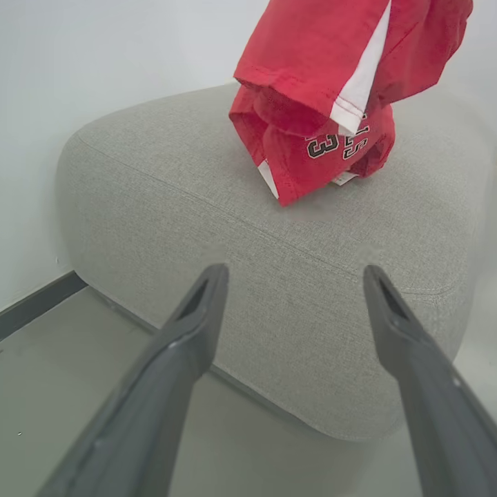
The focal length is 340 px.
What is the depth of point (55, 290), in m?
0.584
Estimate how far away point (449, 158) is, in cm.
51.4
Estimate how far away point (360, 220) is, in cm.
35.5
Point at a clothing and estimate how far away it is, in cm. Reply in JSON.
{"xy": [344, 56], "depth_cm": 24.1}
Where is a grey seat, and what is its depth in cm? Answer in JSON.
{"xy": [169, 209], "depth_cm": 36.8}
